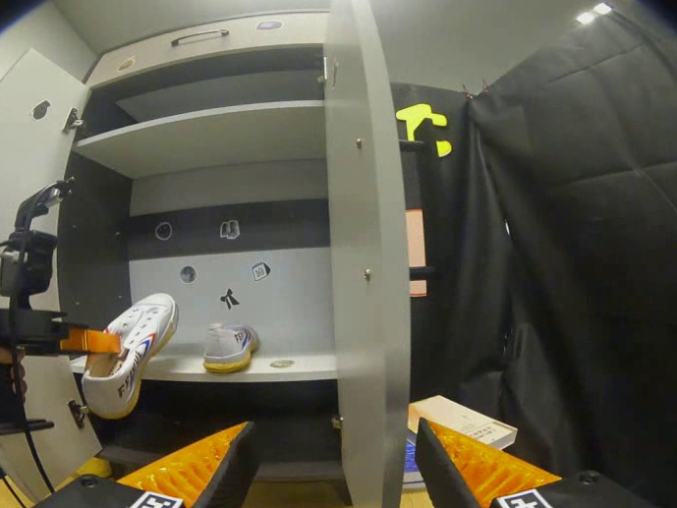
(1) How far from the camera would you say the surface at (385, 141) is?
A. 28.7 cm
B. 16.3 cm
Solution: B. 16.3 cm
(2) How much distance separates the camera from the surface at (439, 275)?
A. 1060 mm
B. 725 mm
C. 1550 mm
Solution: A. 1060 mm
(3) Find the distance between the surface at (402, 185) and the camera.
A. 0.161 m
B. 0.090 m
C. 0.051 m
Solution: A. 0.161 m
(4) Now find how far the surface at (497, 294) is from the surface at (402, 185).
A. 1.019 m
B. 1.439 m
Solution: A. 1.019 m
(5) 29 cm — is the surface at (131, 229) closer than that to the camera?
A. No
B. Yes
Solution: A. No
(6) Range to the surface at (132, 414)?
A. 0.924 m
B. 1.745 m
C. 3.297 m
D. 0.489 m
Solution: D. 0.489 m
